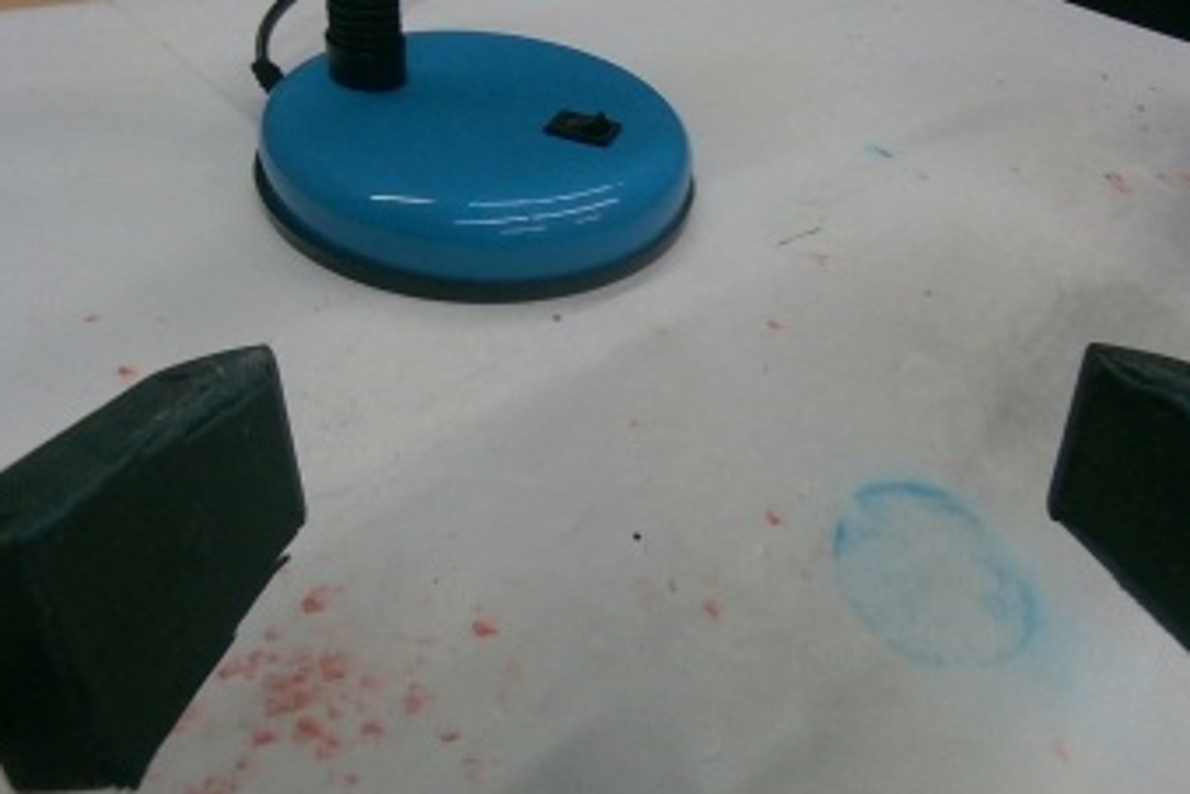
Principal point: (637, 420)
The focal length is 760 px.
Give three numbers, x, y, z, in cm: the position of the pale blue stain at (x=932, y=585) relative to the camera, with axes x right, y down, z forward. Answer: (6.5, 3.7, 16.8)
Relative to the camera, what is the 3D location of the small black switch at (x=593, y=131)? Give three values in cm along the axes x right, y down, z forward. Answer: (-1.4, -9.3, 24.2)
